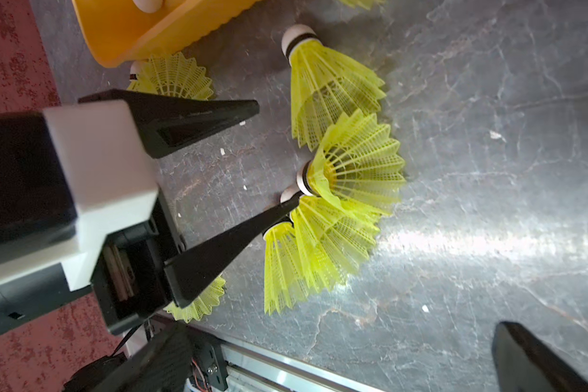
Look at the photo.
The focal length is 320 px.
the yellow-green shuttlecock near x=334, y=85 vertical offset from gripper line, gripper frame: 36 mm up.
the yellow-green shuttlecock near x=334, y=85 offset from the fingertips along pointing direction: 144 mm.
